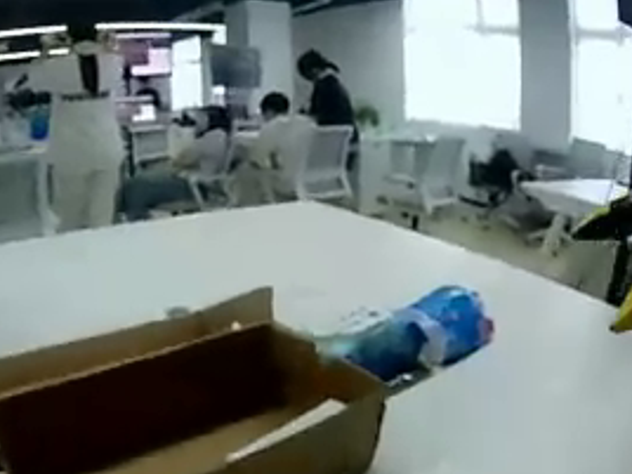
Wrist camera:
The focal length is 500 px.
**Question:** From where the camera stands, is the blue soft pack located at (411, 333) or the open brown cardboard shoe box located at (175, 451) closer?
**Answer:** the open brown cardboard shoe box

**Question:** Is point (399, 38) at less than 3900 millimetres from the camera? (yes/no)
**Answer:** no

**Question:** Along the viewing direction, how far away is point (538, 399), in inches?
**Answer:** 20.9 inches

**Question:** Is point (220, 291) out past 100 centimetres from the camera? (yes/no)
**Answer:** no

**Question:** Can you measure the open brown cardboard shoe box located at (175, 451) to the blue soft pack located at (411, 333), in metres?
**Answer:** 0.301 metres

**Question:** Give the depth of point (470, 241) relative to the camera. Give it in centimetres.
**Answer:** 416.2 centimetres

